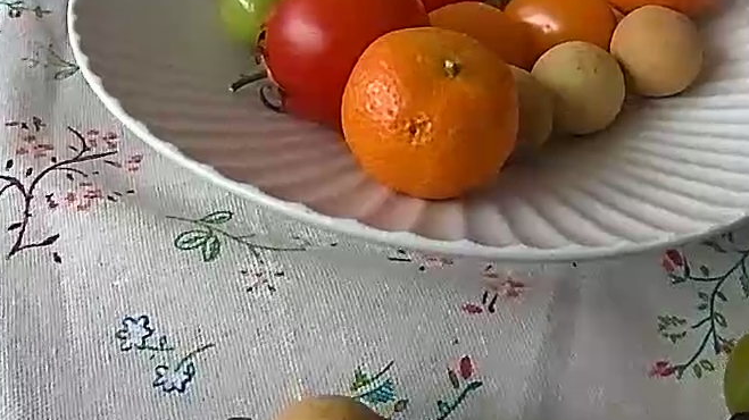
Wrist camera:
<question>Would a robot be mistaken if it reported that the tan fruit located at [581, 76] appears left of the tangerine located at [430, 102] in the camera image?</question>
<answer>Yes.</answer>
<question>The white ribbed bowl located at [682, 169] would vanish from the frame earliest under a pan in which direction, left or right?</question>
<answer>Left.</answer>
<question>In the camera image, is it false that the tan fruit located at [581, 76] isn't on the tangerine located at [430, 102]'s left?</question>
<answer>No.</answer>
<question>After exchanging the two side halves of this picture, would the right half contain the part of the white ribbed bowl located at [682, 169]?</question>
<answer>No.</answer>
